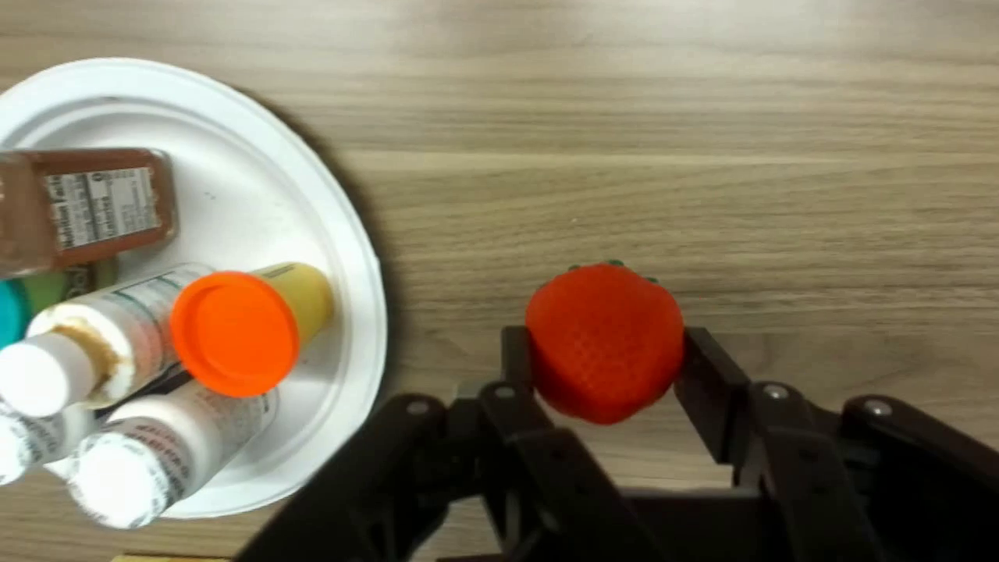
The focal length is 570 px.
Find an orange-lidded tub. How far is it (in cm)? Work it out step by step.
Location: (234, 332)
Edges: (246, 273), (262, 394)
Size in the image = sqrt((262 - 246)^2 + (394 - 273)^2) = 122 px
Real size: about 4.9 cm
Depth = focal length * real size / size in the image = 570 * 4.9 / 122 = 22.9 cm
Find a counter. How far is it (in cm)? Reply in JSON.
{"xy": [741, 195], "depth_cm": 24.7}
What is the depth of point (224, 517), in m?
0.316
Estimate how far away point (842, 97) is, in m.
0.234
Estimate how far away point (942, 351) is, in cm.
25.5
